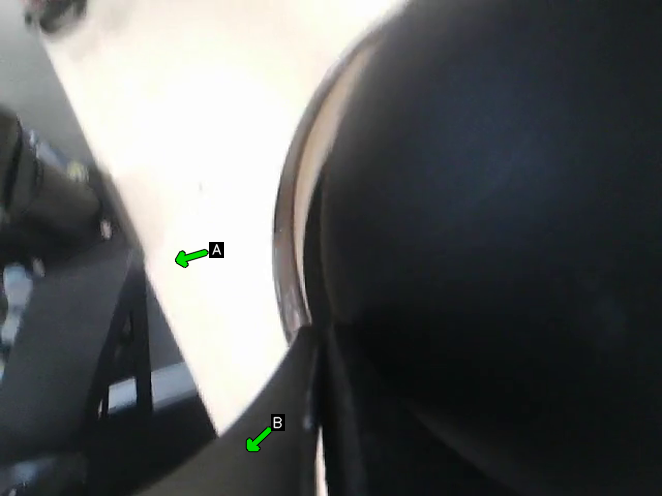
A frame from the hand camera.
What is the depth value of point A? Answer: About 42.8 centimeters.
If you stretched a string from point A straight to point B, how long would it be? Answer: About 37.7 centimeters.
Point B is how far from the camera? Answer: About 6.9 centimeters.
